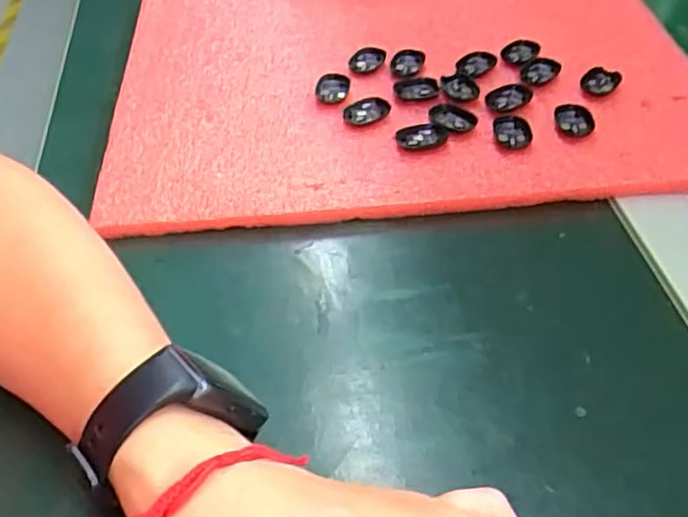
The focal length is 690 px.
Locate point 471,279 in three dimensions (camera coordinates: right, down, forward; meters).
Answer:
(0.059, 0.010, 0.320)

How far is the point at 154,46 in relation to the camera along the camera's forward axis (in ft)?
1.50

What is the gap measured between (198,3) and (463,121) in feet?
0.75

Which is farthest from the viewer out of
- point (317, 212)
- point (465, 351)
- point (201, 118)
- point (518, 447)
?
point (201, 118)

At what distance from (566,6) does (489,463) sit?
0.34 metres

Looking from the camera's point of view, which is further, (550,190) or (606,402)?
(550,190)

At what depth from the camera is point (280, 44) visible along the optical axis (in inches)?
17.64

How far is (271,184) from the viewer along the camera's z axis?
0.35 metres

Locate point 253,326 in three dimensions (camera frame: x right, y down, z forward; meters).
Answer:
(-0.040, 0.030, 0.306)

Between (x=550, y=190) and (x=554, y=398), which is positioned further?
(x=550, y=190)

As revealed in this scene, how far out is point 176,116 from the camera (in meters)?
0.40

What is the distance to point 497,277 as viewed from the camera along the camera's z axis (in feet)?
1.05

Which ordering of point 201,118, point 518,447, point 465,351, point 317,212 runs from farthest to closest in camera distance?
point 201,118
point 317,212
point 465,351
point 518,447

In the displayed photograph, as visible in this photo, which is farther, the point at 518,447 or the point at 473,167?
the point at 473,167

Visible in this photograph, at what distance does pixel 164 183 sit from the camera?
35.7cm

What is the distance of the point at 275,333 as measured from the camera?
11.86 inches

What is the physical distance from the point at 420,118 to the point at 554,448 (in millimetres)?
198

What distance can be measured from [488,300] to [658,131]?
159 millimetres

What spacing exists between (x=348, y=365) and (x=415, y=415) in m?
0.04

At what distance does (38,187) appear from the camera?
29.4cm

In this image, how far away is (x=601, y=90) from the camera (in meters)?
0.41

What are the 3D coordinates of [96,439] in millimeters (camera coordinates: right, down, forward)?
(-74, 54, 206)

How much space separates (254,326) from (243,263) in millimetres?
38
